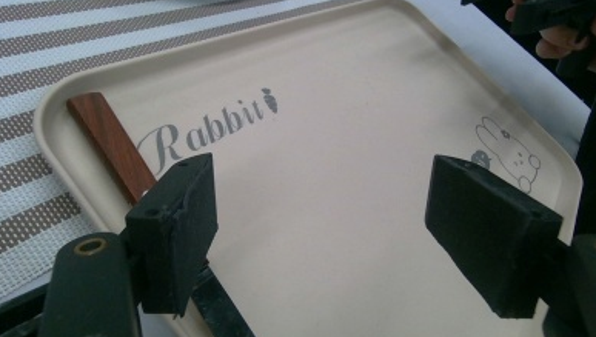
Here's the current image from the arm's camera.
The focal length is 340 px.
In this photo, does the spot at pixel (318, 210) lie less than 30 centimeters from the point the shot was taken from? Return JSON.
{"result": true}
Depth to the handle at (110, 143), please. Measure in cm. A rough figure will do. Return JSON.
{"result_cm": 14}
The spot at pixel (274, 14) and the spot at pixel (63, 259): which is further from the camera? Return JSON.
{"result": "spot at pixel (274, 14)"}
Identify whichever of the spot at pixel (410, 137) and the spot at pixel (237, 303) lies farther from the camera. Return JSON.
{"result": "spot at pixel (410, 137)"}
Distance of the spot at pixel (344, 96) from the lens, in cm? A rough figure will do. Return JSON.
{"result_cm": 25}
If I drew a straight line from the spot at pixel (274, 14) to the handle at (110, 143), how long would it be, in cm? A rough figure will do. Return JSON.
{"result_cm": 19}
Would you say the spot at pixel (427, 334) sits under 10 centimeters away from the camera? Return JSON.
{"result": false}
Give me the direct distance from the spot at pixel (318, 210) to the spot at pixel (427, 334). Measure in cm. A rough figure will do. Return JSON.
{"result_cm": 9}
